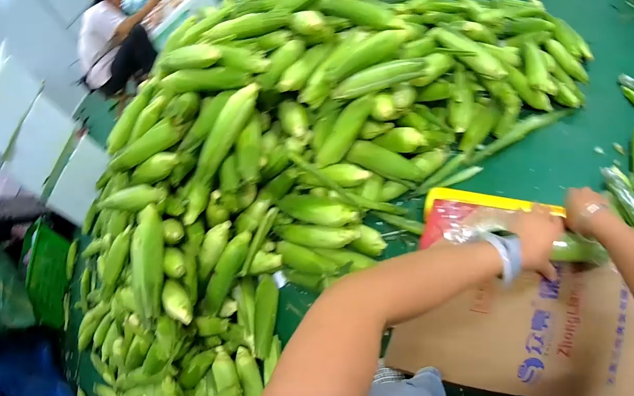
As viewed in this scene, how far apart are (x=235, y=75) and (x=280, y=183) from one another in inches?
10.58

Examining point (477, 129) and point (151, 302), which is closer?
point (151, 302)

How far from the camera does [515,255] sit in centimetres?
32.1

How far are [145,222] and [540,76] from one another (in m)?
1.039

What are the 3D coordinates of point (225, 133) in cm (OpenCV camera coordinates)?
(-19.0, -12.9, 62.7)

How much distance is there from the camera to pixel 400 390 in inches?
8.57

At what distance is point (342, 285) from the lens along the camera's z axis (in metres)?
0.305

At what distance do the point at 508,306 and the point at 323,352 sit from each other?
330 millimetres

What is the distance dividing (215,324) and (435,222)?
54.3cm

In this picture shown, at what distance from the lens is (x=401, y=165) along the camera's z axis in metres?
0.729

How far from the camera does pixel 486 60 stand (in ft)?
2.162

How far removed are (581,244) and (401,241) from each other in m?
0.415

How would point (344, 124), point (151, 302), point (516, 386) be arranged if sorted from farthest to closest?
point (344, 124) → point (151, 302) → point (516, 386)

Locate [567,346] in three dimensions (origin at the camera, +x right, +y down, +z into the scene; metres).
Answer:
(0.349, 0.225, 0.319)

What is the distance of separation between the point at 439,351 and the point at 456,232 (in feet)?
0.659

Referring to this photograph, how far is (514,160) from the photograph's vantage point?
0.687 metres

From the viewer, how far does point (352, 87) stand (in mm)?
655

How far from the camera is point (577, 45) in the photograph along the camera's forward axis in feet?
2.309

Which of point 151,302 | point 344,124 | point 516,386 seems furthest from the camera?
point 344,124

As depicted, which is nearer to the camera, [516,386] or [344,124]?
[516,386]

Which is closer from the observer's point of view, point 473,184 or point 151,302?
point 151,302

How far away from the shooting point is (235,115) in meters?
0.621

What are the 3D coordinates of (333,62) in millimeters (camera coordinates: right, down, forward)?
(30, -291, 647)
